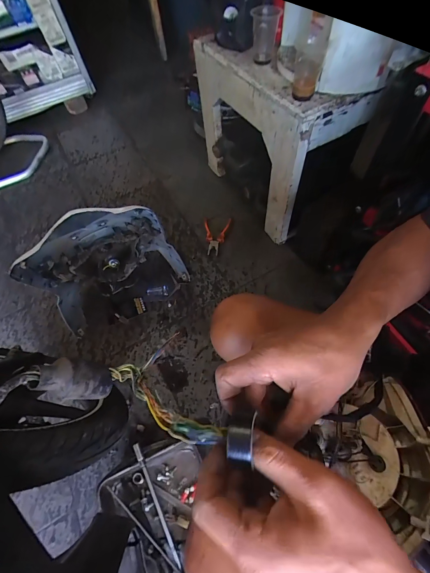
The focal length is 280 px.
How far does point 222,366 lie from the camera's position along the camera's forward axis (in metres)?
0.23

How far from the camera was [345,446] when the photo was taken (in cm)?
29.9

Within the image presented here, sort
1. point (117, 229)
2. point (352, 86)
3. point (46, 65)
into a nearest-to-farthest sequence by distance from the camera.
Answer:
point (352, 86)
point (117, 229)
point (46, 65)

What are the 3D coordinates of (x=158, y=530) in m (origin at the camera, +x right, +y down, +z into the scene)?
(-0.120, 0.518, 0.585)

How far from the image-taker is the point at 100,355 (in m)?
0.80

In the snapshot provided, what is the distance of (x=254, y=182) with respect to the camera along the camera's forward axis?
89.9 cm

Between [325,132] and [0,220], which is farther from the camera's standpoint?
[0,220]

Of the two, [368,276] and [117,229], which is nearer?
[368,276]

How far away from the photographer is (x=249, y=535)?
0.516 ft

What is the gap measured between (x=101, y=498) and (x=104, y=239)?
64.1 cm

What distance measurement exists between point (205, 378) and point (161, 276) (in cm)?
36.3

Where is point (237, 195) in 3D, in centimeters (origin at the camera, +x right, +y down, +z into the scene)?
(8.0, -31.7, 96.3)

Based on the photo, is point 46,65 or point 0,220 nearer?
point 0,220

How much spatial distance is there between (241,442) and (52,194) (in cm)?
117.1

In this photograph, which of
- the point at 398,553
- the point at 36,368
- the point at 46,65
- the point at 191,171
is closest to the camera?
the point at 398,553

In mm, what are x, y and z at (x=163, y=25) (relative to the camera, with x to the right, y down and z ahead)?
(-264, -1339, 1411)

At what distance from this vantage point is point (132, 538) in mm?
407

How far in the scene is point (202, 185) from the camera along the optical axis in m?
1.10

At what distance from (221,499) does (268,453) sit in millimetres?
41

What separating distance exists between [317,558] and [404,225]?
1.130 ft

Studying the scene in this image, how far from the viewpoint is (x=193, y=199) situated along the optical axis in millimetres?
993

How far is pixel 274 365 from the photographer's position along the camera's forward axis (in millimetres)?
217

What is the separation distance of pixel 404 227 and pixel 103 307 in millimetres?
778
